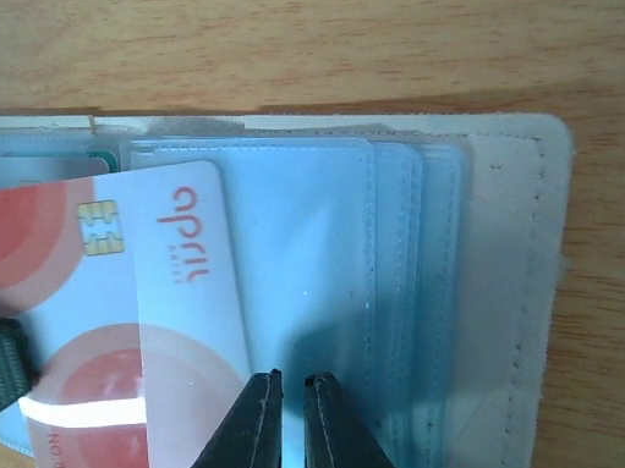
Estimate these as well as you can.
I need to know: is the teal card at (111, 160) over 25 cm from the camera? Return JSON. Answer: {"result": false}
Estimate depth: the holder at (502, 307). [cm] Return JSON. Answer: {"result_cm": 8}
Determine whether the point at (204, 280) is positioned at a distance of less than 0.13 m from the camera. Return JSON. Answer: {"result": true}
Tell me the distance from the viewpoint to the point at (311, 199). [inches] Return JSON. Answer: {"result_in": 3}
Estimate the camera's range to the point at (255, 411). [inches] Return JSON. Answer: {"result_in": 3}
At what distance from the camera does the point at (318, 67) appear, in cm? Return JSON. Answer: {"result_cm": 9}
